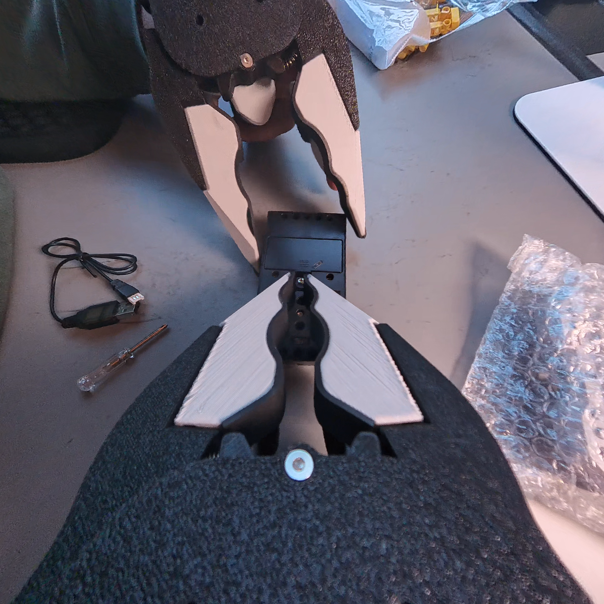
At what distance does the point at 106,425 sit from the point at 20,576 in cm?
7.5

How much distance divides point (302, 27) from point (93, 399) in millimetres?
245

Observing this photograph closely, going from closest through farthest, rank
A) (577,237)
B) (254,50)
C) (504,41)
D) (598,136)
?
(254,50)
(577,237)
(598,136)
(504,41)

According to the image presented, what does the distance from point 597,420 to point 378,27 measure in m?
0.366

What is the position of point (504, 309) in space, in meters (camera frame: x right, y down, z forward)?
(0.131, 0.005, 0.164)

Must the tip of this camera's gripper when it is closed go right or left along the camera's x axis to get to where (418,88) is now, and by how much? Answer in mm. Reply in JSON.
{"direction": "right", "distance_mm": 120}

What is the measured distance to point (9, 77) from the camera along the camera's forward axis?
195 mm

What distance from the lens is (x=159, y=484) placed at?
4.9 cm

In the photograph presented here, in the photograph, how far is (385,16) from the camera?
0.257 metres

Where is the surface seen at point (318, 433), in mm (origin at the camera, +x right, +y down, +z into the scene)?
(10, 79, 153)

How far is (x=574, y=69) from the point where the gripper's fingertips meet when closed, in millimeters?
385

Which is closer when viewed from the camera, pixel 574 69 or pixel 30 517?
pixel 30 517

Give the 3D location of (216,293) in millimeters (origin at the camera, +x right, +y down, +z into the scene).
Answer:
(-63, -7, 186)

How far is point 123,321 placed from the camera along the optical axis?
180 mm

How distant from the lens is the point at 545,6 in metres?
0.310

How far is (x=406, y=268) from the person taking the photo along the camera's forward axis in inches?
7.48

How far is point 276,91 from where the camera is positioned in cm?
16.9

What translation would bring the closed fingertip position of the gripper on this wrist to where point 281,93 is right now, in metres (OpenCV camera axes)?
(-0.014, -0.125, 0.017)

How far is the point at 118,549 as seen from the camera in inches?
1.61

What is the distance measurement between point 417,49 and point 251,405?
0.406m

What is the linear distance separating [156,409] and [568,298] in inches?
8.05

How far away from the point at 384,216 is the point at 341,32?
0.372ft

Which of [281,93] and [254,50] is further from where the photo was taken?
[281,93]

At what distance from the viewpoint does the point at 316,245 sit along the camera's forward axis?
17.4 cm

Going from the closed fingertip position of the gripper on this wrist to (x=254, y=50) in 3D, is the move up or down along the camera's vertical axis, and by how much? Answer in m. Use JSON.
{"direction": "up", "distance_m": 0.112}

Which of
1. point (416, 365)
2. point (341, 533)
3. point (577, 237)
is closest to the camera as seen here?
point (341, 533)

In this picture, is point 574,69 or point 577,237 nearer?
point 577,237
